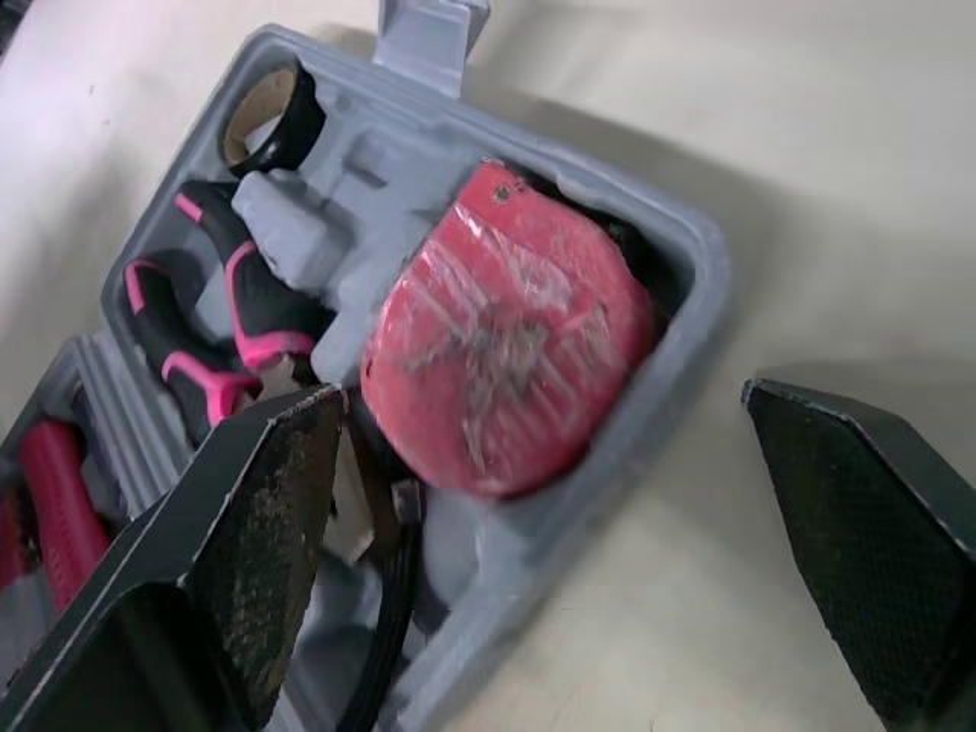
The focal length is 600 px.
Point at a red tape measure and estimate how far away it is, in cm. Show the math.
Position in the image: (502, 343)
Edges: (416, 473), (589, 218)
Apparent size = √((589 − 416)² + (473 − 218)²) = 308 px
Actual size ≈ 5.4 cm
Distance from the camera = focal length × actual size / apparent size = 600 × 5.4 / 308 = 10.5 cm
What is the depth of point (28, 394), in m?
0.285
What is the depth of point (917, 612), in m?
0.062
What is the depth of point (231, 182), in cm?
19.1
